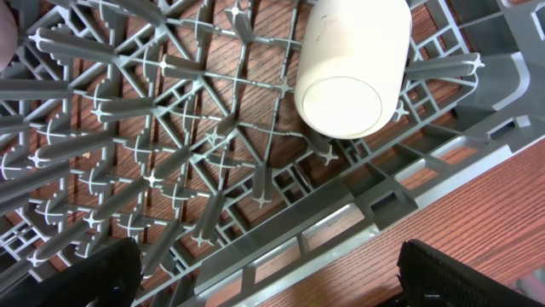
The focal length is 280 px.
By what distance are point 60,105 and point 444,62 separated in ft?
1.045

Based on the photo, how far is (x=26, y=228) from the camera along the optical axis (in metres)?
0.267

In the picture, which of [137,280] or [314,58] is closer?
[137,280]

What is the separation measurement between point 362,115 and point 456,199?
209 mm

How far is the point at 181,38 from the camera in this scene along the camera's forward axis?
0.244 metres

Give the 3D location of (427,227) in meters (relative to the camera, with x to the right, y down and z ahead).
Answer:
(0.170, 0.081, 0.296)

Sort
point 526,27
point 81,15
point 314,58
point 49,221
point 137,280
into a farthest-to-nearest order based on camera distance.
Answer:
1. point 49,221
2. point 81,15
3. point 526,27
4. point 314,58
5. point 137,280

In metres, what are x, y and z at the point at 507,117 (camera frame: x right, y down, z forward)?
(0.168, -0.025, 0.194)

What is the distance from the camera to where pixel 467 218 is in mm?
294

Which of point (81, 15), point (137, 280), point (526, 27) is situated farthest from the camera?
point (81, 15)

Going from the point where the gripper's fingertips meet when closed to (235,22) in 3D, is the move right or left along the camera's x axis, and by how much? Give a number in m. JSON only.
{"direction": "left", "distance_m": 0.020}

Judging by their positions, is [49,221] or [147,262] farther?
[49,221]

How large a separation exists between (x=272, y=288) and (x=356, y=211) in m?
0.082

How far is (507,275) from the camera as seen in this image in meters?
0.311

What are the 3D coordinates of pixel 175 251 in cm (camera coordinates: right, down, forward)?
(-9.6, 10.1, 28.0)

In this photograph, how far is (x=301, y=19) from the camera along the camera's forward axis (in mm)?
243

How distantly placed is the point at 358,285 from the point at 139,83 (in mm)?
312

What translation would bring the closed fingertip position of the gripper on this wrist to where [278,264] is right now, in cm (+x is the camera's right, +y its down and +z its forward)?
(0.7, 5.1, 11.7)

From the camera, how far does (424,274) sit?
81 millimetres

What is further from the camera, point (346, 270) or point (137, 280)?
point (346, 270)

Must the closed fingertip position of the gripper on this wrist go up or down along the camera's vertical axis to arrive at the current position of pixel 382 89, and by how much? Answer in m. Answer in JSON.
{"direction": "up", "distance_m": 0.068}

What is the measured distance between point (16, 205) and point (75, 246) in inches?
2.66

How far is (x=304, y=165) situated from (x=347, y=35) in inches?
5.79

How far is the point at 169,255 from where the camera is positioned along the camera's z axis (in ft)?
0.918

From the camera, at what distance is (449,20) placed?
0.755 ft

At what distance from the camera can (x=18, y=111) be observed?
25.0cm

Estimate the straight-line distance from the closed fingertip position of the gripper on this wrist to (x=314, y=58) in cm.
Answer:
10.4
